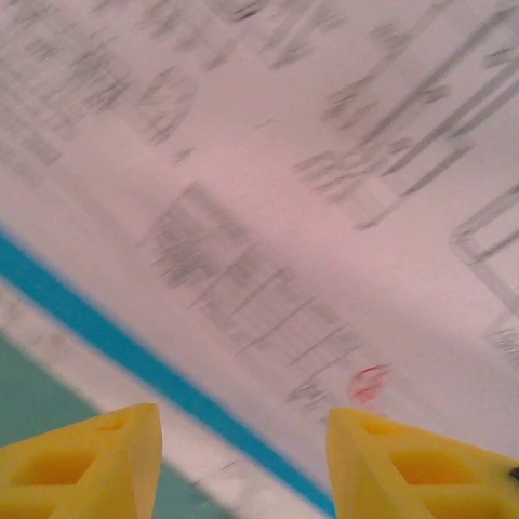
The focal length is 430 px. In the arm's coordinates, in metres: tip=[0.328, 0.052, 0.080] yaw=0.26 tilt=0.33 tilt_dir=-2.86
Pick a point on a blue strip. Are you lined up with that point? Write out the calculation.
Blue strip: at (60, 314)
Going straight down, the gripper lands at: (307, 286)
Error right in the picture ≈ -0.114 m
Error up in the picture ≈ -0.033 m
Picture right, in the arm's axes = (cos(yaw), sin(yaw)) = (cos(0.26), sin(0.26)) = (0.966, 0.257)
Picture up, in the arm's axes = (-sin(yaw), cos(yaw)) = (-0.257, 0.966)
Move = error right × picture right + error up × picture up = -0.114 × (0.966, 0.257) + (-0.033) × (-0.257, 0.966) = (-0.102, -0.061) m
New position = tip + move = (0.328, 0.052) + (-0.102, -0.061) = (0.226, -0.009) m
Length of the move = √((-0.102)² + (-0.061)²) = 0.119 m
Lined up (within 0.02 m)? 0.119 ≥ 0.02, so no
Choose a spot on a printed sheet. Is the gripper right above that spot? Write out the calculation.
Printed sheet: at (329, 162)
Going straight down, the gripper lands at: (307, 286)
Error right in the picture ≈ 0.004 m
Error up in the picture ≈ 0.045 m
Picture right, in the arm's axes = (cos(yaw), sin(yaw)) = (cos(0.26), sin(0.26)) = (0.966, 0.257)
Picture up, in the arm's axes = (-sin(yaw), cos(yaw)) = (-0.257, 0.966)
Move = error right × picture right + error up × picture up = 0.004 × (0.966, 0.257) + 0.045 × (-0.257, 0.966) = (-0.008, 0.044) m
New position = tip + move = (0.328, 0.052) + (-0.008, 0.044) = (0.320, 0.096) m
Length of the move = √((-0.008)² + 0.044²) = 0.045 m
Lined up (within 0.02 m)? 0.045 ≥ 0.02, so no
